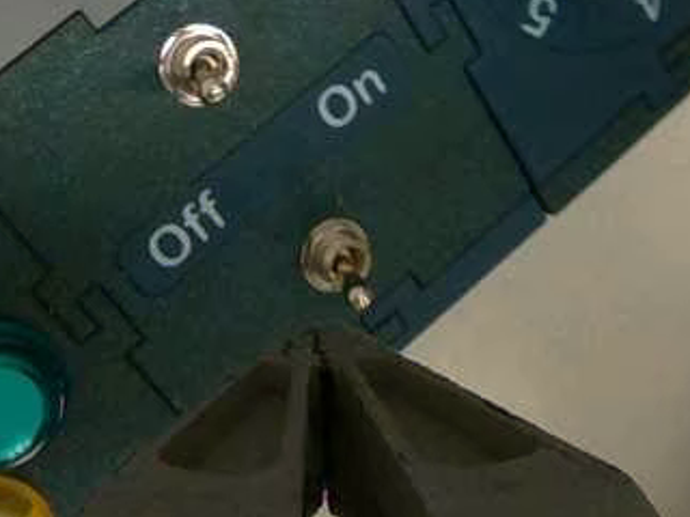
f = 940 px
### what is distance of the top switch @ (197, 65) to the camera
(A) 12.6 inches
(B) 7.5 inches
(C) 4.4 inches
B

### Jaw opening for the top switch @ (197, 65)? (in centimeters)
1.7 centimeters

